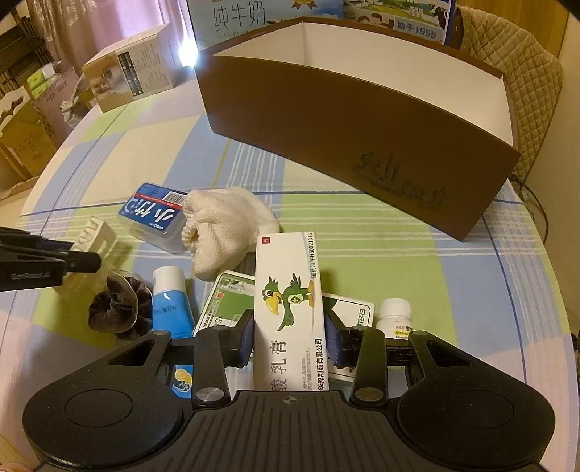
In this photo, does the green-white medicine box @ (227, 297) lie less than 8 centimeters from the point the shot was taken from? no
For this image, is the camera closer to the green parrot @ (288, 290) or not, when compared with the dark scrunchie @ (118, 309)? yes
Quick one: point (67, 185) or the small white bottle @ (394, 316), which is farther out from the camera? Point (67, 185), it's more distant.
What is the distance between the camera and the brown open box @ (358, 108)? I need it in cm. About 19.3 centimeters.
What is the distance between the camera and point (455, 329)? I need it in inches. Somewhere near 7.4 inches.
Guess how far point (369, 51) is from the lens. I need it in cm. Roughly 33.3 centimeters from the viewpoint.
